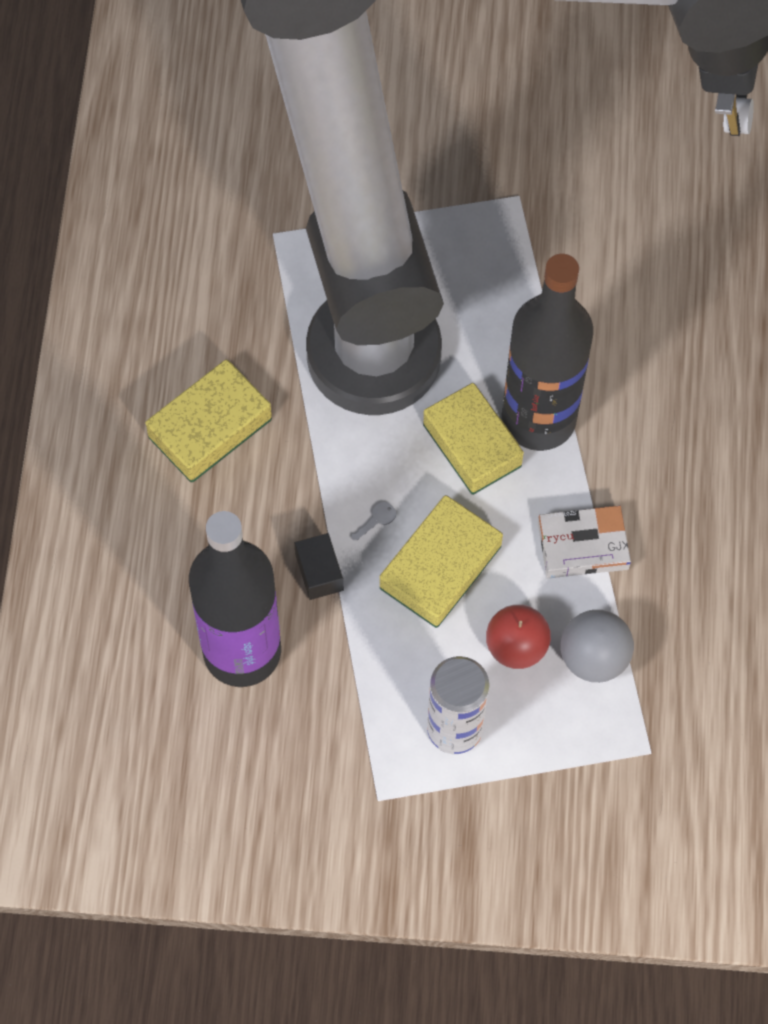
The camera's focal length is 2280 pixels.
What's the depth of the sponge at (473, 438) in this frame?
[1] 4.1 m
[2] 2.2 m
2
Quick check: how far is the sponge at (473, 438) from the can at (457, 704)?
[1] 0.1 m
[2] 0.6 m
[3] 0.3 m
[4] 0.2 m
3
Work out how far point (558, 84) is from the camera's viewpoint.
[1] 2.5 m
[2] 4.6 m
1
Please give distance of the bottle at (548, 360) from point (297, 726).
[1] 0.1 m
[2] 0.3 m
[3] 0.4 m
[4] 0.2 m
3
